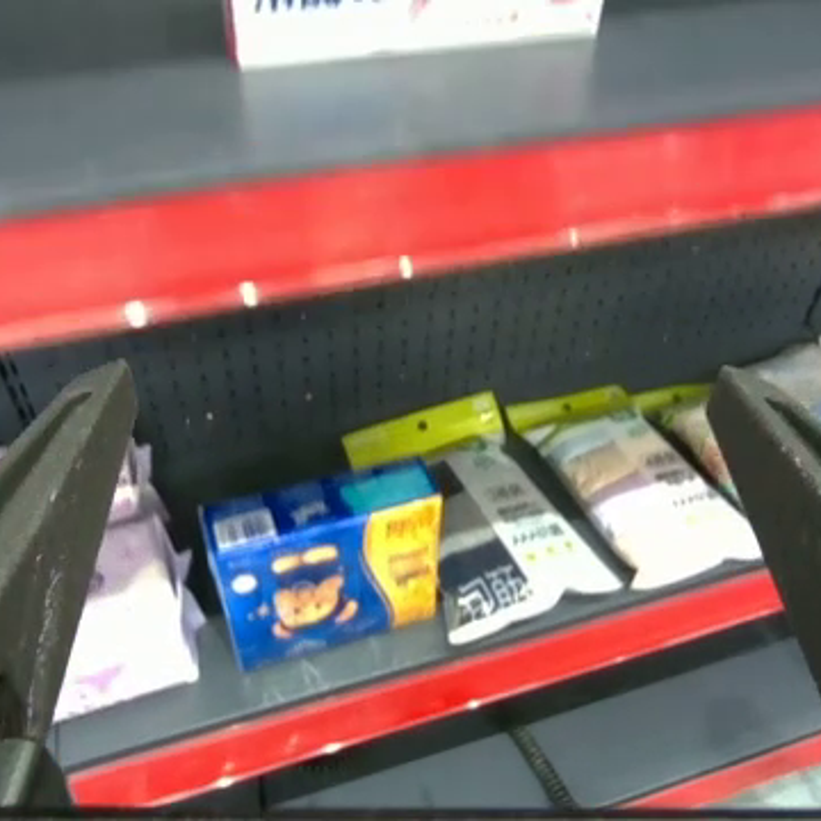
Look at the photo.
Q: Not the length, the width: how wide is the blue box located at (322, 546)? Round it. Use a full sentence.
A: Width-wise, the blue box located at (322, 546) comes in at 16 cm.
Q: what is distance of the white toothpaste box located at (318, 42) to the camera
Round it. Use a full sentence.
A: The white toothpaste box located at (318, 42) is at a depth of 35 cm.
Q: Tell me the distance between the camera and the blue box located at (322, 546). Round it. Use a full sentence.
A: The camera sees the blue box located at (322, 546) at a depth of 50 cm.
